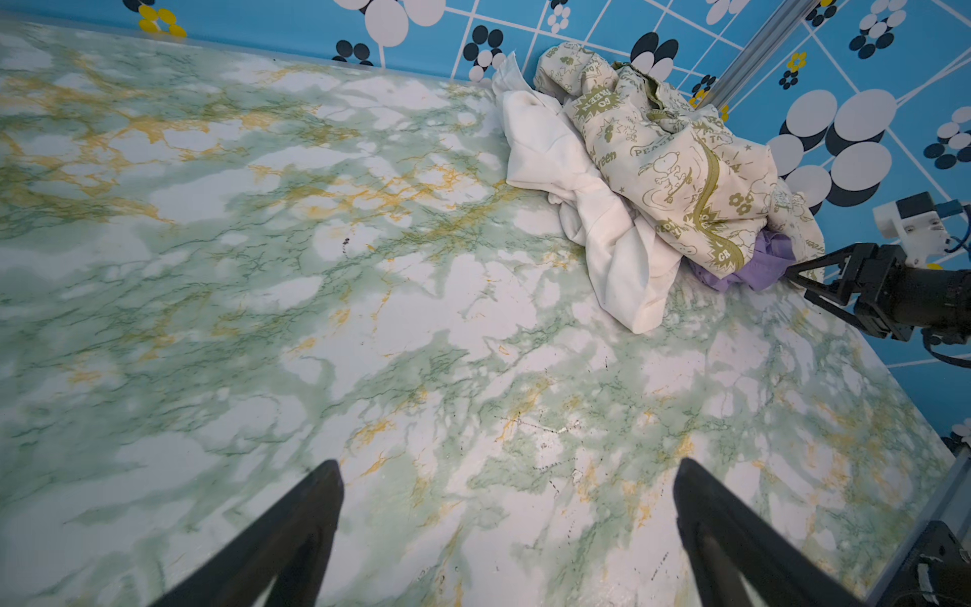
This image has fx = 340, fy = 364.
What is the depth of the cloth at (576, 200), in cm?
40.9
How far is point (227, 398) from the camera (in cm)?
23.5
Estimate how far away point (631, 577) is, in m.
0.27
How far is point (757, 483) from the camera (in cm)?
36.1
